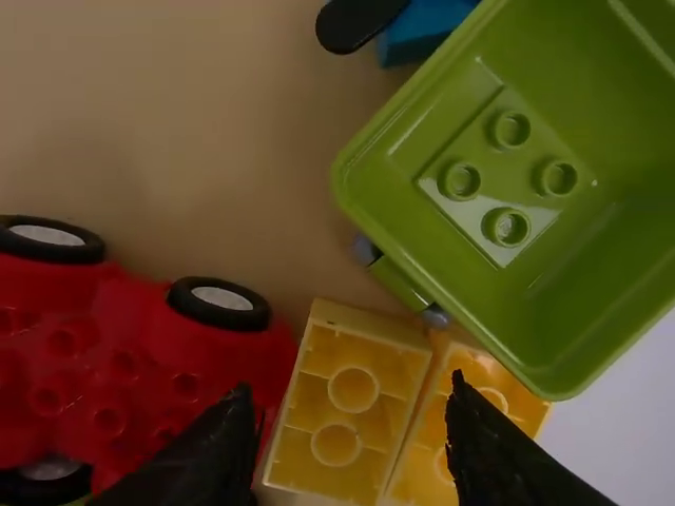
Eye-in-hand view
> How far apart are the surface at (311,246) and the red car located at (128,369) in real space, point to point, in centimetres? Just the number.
5.8
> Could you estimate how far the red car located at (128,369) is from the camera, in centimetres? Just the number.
10.1
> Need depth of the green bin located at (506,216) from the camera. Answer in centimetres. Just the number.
9.9
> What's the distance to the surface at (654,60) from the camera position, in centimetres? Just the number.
7.8
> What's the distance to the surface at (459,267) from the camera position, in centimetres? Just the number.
9.6
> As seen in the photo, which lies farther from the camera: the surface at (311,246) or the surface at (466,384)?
surface at (311,246)
